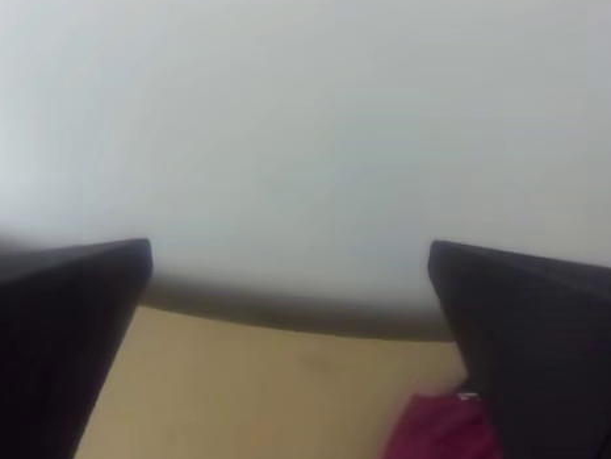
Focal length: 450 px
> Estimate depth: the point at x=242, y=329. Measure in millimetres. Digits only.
506
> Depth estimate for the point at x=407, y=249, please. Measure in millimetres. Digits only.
549
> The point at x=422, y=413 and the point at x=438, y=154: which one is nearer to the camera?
point at x=422, y=413
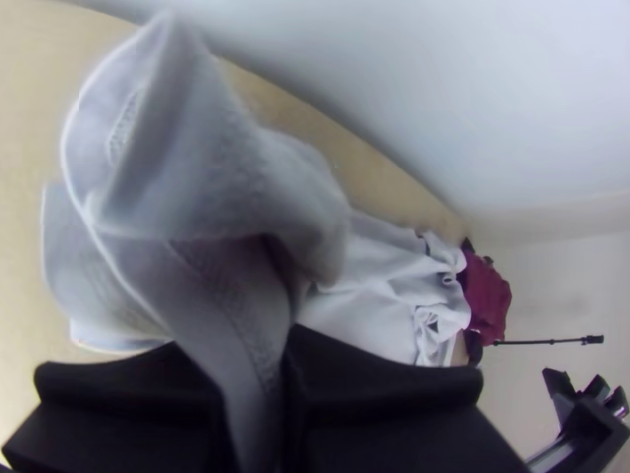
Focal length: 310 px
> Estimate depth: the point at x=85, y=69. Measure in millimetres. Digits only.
139
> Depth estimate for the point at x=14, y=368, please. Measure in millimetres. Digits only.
91
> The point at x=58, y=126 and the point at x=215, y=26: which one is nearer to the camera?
point at x=58, y=126
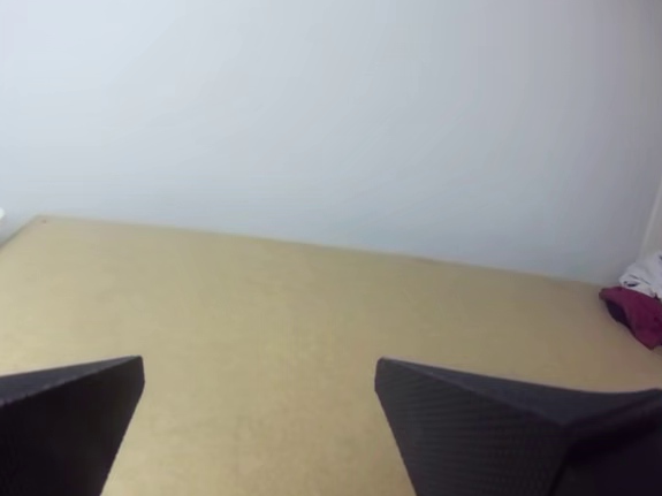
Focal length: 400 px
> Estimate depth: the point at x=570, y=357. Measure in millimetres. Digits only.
428
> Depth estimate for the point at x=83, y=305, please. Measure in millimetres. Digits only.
301
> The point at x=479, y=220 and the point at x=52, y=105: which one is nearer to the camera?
point at x=52, y=105
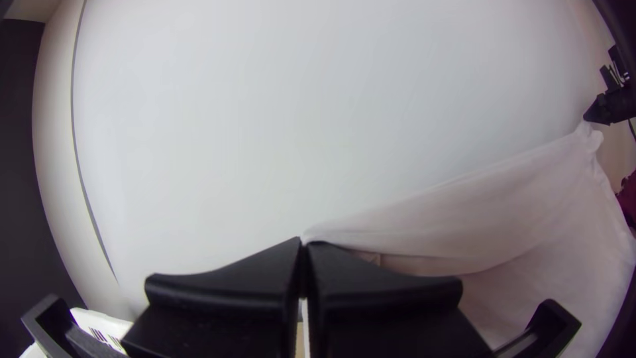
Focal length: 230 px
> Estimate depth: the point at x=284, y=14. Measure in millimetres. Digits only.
297
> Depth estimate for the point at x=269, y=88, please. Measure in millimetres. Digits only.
326
